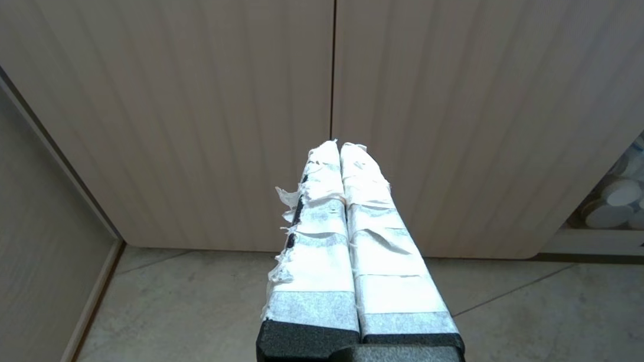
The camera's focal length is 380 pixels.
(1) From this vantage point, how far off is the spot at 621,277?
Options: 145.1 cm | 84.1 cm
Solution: 84.1 cm
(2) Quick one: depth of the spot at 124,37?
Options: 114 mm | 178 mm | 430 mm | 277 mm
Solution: 430 mm
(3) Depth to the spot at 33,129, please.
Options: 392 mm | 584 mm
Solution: 584 mm
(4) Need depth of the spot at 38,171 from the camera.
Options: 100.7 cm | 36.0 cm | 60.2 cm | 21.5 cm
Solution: 60.2 cm
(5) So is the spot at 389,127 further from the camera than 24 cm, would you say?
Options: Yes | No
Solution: Yes
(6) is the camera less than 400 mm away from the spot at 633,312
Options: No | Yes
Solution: No
